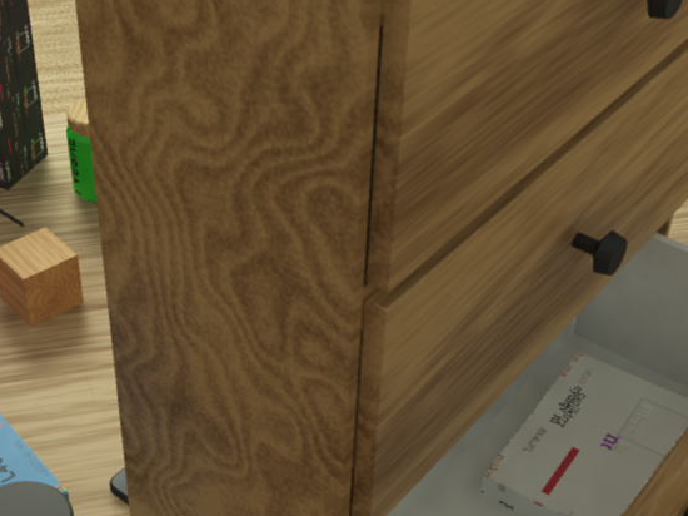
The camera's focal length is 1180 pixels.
(1) The box at pixel column 587, row 450 and the surface at column 561, row 307: which one is nearer to the camera?
Solution: The surface at column 561, row 307
(2) Which of the surface at column 569, row 327 or the surface at column 442, row 263 is the shorter distance from the camera?
Solution: The surface at column 442, row 263
(3) Does the block at pixel column 38, row 276 sit beyond the 75 in mark from the camera? Answer yes or no.
Solution: No
(4) In this picture, how far from the camera is the surface at column 462, row 372?
Solution: About 25.8 in
(5) How far does the surface at column 5, row 222 lie from the point of view of this shot?
Solution: About 45.2 in
